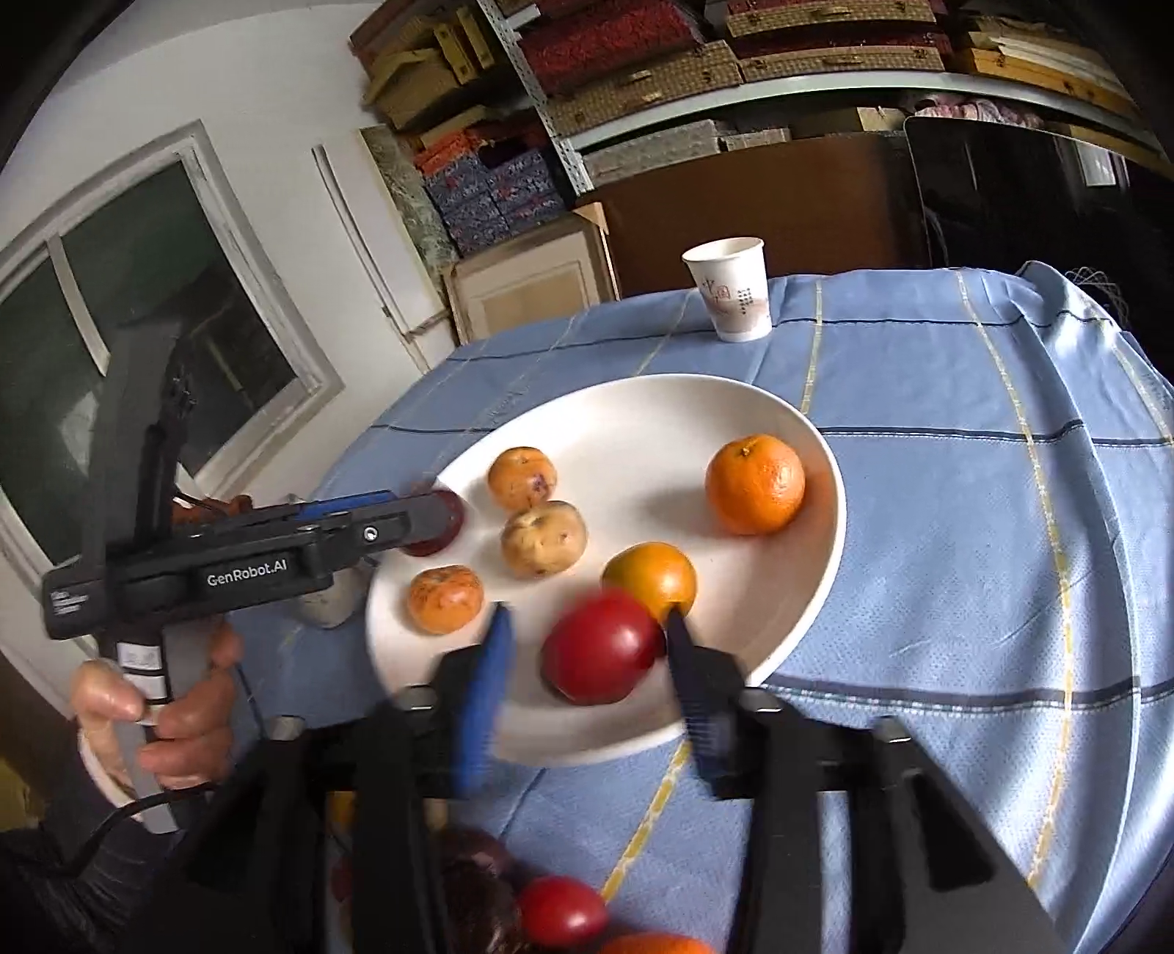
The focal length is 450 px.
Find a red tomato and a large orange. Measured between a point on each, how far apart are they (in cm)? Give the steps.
Red tomato: pixel (605, 641), depth ≈ 15.0 cm
Large orange: pixel (756, 481), depth ≈ 18.4 cm
Offset across the image ≈ 8.6 cm
Depth offset = 18.4 − 15.0 = 3.4 cm
Straight-line distance = √(offset across the image² + depth offset²) = √(8.6² + 3.4²) = 9.2 cm
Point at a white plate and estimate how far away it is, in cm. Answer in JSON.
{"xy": [629, 445], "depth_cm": 30.0}
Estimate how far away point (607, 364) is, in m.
0.438
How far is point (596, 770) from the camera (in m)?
0.158
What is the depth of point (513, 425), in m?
0.326
